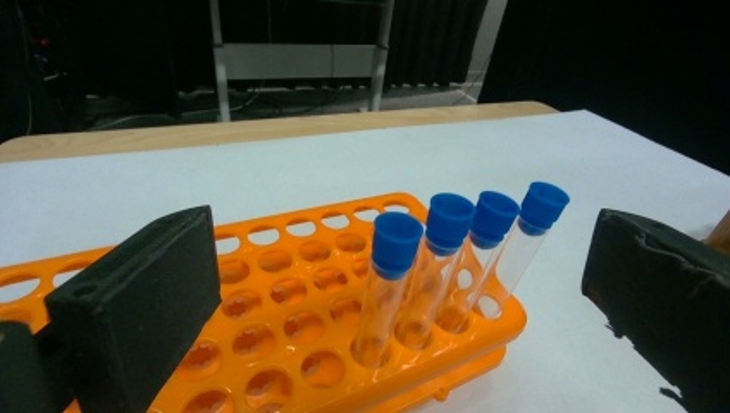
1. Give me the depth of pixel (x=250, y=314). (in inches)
7.0
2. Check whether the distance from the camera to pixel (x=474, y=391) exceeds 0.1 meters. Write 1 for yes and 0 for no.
1
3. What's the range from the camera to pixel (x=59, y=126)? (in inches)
49.8
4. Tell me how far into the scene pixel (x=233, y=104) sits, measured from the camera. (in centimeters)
196.4
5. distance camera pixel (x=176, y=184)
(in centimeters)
32.3
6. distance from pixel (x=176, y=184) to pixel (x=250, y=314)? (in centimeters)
19.5
